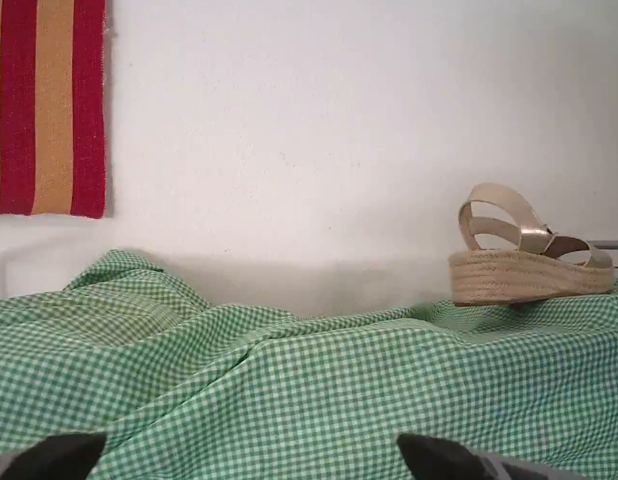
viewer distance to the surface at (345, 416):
0.325 meters
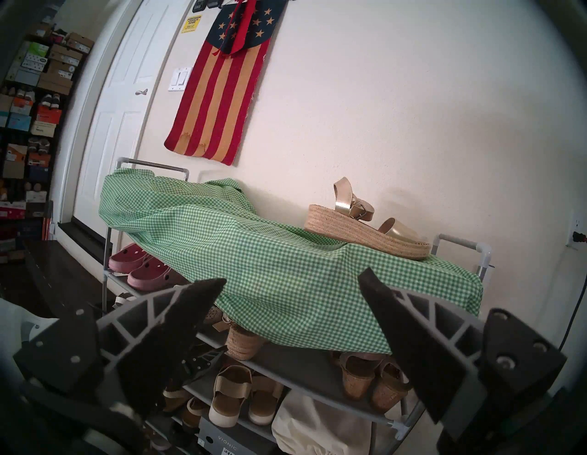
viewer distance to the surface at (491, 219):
0.523 meters
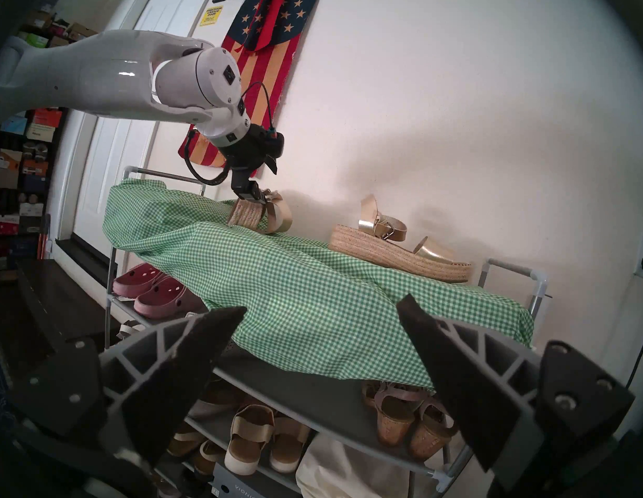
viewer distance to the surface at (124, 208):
0.483 meters
